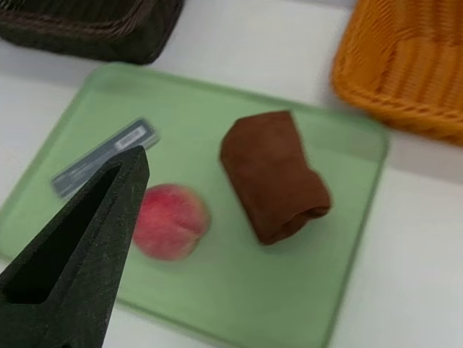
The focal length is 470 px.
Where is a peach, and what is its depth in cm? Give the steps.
Pixel: (170, 221)
Edges: (163, 260), (182, 186)
Apparent span = √((182 − 163)² + (260 − 186)²) = 76 px
Physical span ≈ 7.0 cm
Distance from the camera = focal length × physical span / apparent span = 470 × 7.0 / 76 = 43.3 cm
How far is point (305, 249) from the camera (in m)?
0.452
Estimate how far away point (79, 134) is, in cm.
55.1
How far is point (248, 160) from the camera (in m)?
0.439
